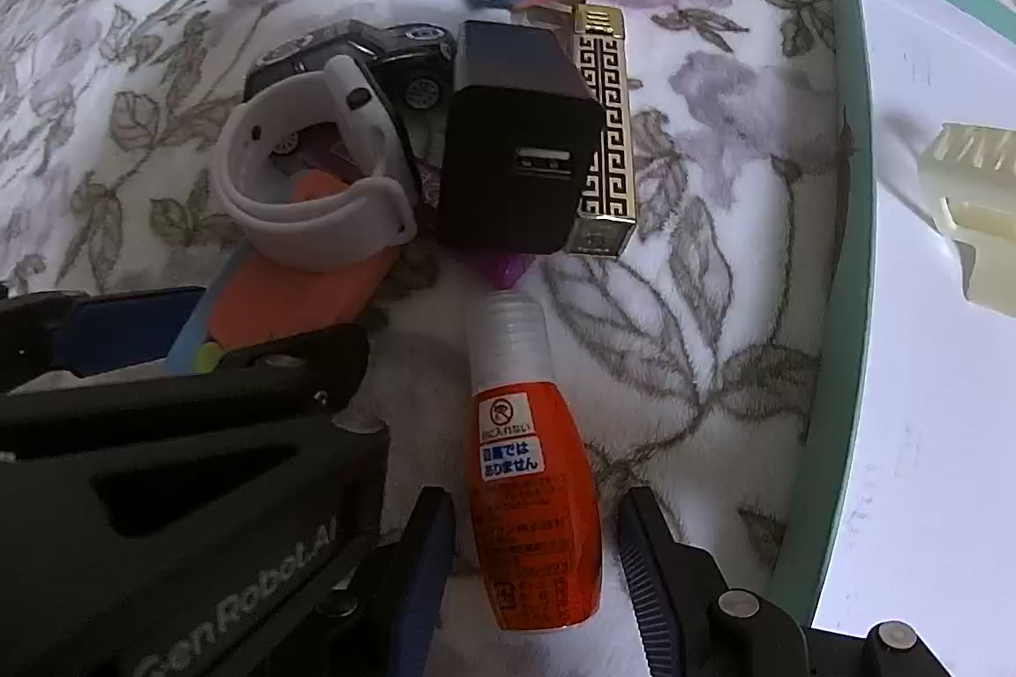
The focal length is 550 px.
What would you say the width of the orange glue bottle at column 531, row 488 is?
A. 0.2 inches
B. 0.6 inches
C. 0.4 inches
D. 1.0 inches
D
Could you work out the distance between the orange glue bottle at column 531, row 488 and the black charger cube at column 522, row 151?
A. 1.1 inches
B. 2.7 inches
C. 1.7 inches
B
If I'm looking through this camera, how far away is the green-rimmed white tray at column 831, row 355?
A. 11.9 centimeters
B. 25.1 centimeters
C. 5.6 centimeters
A
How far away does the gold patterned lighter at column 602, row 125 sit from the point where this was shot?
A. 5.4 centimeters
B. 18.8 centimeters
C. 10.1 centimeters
C
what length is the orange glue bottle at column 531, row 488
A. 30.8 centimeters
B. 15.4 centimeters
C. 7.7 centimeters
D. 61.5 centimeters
C
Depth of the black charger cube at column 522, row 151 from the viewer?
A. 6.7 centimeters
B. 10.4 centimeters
B
